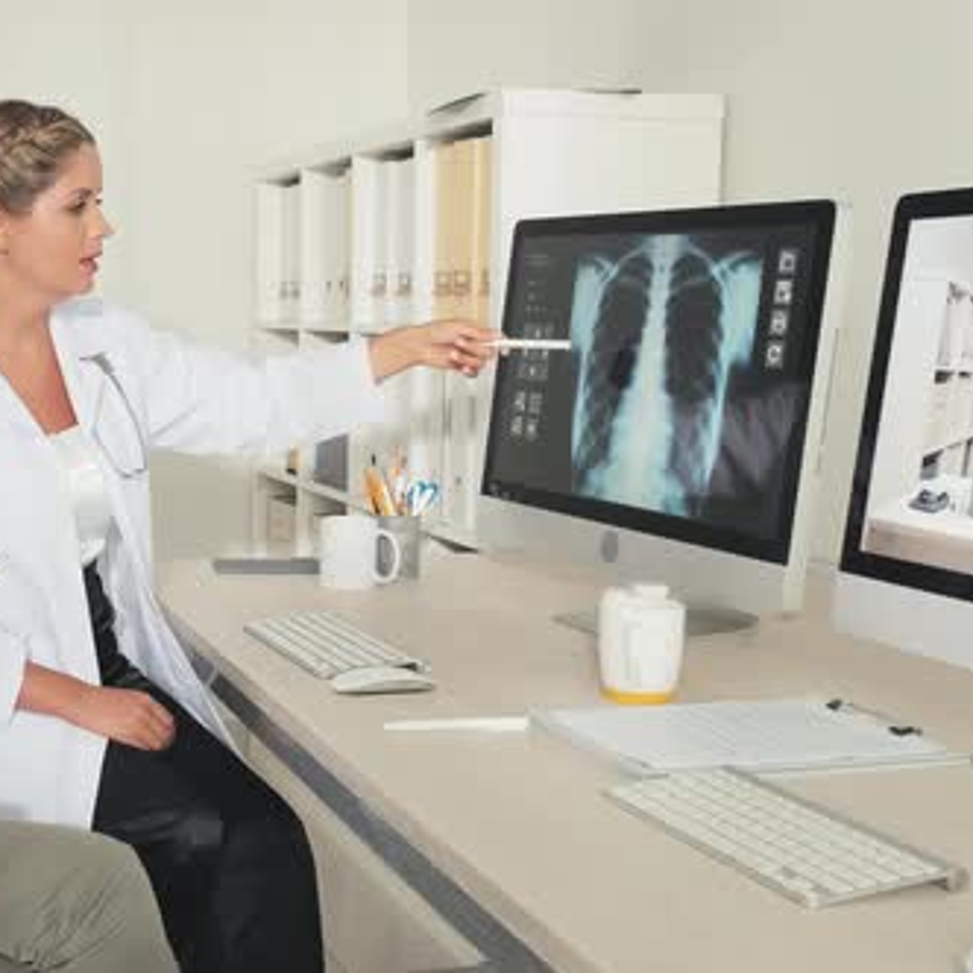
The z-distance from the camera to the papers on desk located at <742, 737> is 2.02 metres.
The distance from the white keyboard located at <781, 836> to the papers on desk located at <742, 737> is 0.22 metres.
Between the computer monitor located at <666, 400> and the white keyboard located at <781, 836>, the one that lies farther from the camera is the computer monitor.
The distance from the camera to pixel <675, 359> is 2.37 metres.
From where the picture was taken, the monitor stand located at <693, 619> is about 2.44 metres away.
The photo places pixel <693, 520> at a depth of 2.34 metres.
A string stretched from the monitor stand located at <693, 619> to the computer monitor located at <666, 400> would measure 0.25 metres.
